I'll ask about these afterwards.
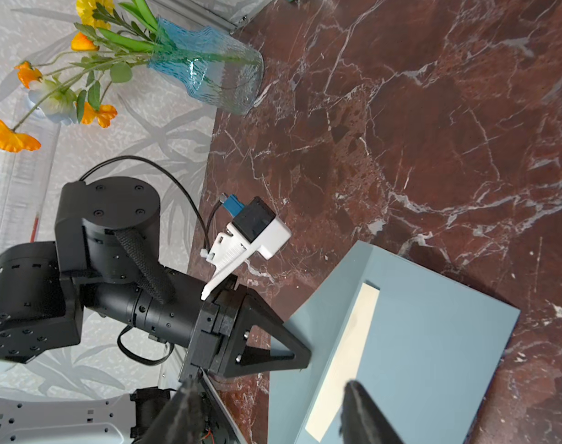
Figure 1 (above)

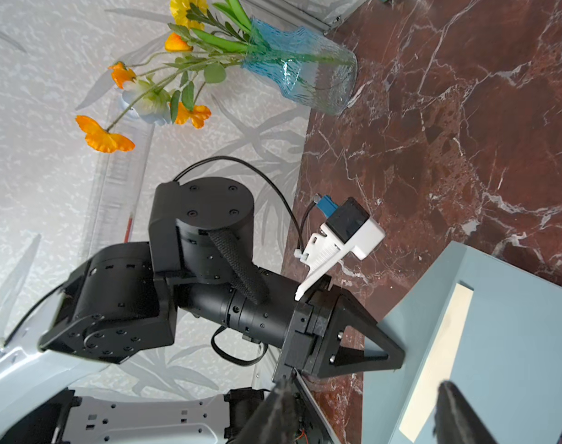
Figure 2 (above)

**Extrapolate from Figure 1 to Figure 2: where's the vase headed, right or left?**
right

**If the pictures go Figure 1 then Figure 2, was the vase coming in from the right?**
no

